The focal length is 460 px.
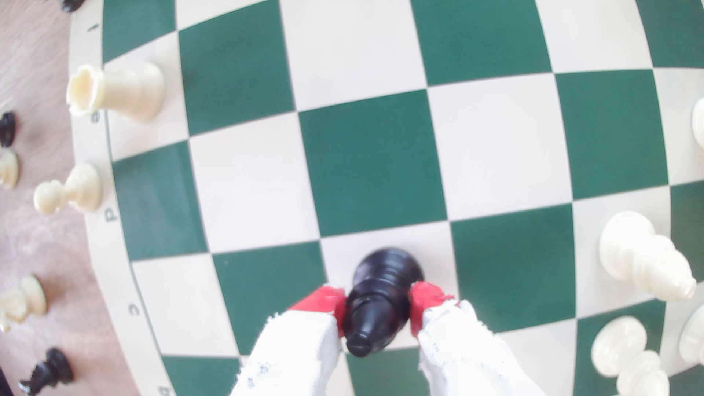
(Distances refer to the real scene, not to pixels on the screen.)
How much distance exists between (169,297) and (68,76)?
0.327 feet

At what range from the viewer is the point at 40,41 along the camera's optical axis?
13.5 cm

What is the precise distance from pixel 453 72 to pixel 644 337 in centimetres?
10.3

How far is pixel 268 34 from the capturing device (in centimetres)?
12.2

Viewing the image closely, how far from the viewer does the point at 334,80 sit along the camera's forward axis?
12.1 cm

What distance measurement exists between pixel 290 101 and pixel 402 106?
1.25 inches

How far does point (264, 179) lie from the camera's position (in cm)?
12.9

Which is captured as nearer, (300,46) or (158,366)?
(300,46)

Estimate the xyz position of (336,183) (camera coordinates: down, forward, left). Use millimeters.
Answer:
(-7, 126, 9)

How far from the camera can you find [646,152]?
11.1cm

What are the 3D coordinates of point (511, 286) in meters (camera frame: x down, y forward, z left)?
(0.023, 0.124, -0.041)

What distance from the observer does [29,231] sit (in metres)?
0.15

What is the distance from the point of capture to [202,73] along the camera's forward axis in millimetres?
126

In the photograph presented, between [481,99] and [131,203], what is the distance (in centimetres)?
11.8

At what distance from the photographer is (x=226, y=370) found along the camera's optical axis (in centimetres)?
14.3

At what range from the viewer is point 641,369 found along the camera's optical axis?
0.310 feet

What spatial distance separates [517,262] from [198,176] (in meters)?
0.10

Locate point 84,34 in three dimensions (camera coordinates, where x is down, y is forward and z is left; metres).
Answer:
(-0.069, 0.130, 0.114)

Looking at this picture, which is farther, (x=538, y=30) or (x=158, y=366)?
(x=158, y=366)

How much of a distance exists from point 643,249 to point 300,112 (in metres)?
0.10

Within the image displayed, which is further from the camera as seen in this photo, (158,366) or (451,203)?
(158,366)
